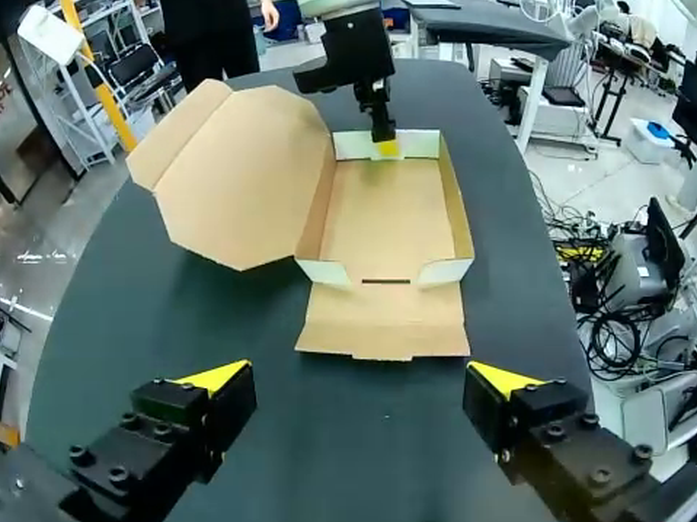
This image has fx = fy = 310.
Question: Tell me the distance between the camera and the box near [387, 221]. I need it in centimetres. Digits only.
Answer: 31.9

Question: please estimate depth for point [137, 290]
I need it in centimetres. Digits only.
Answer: 31.5

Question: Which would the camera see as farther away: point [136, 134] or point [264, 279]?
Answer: point [136, 134]

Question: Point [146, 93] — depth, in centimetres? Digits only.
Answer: 119.7

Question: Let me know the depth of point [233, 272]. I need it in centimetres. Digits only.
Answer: 31.0

